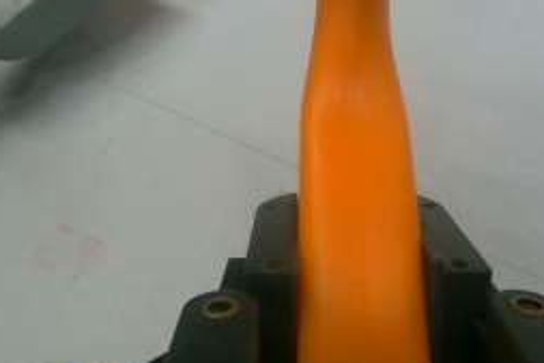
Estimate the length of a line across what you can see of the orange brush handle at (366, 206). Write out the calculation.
True size ≈ 2.2 cm
Endpoints: (302, 206), (416, 206)
Size in pixels = 416 - 302 = 114 px
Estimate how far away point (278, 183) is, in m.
0.220
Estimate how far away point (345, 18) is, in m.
0.102
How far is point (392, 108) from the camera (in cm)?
9.7
